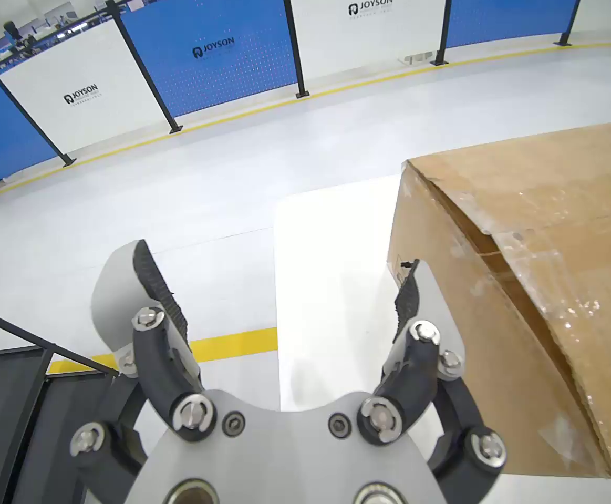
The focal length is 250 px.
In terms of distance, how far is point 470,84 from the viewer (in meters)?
2.152

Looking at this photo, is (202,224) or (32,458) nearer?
(32,458)

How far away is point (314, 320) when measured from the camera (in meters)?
0.319

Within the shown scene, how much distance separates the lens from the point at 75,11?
2.944m

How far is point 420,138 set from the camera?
174.3cm

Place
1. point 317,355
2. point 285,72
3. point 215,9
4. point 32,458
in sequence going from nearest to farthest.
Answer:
point 317,355, point 32,458, point 215,9, point 285,72

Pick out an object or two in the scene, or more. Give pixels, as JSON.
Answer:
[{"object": "box", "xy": [508, 281]}]

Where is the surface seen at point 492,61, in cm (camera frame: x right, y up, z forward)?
(184.7, 186.9, 242.6)

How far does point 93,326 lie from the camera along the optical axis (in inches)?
45.97

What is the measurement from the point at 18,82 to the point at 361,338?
369.3 cm

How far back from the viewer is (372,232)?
40.0 centimetres

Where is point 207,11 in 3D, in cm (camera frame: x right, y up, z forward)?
(-82.6, 206.3, 196.0)

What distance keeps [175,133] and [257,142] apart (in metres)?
1.118

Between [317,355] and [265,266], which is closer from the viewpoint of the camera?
[317,355]

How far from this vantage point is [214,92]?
242.2 centimetres

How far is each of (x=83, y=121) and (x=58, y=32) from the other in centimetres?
79.4

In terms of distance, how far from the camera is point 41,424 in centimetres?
92.1

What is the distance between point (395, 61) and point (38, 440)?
3.860 meters
